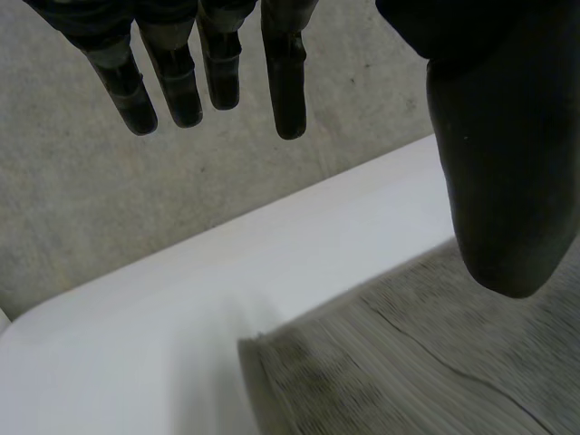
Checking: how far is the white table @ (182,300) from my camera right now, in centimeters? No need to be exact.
~41 centimeters.
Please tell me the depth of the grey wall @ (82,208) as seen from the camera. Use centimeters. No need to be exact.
~54 centimeters.
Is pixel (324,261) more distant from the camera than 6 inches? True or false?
True.
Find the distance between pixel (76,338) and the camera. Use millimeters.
~403 millimeters.
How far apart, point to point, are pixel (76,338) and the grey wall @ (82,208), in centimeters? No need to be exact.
~22 centimeters.
